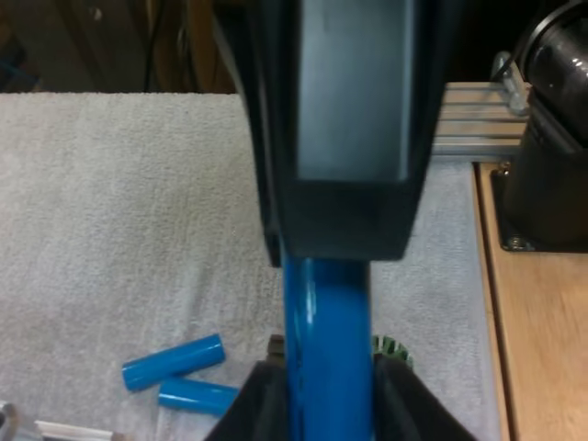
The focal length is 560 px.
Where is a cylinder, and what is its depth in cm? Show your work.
Location: (327, 322)
Edges: (286, 349), (370, 347)
Span in pixels = sqrt((370 - 286)^2 + (349 - 347)^2) = 84 px
Real span: about 1.5 cm
Depth = focal length * real span / span in pixels = 560 * 1.5 / 84 = 10.0 cm
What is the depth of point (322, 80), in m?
0.083
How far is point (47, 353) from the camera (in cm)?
39.2
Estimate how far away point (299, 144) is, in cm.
8.6
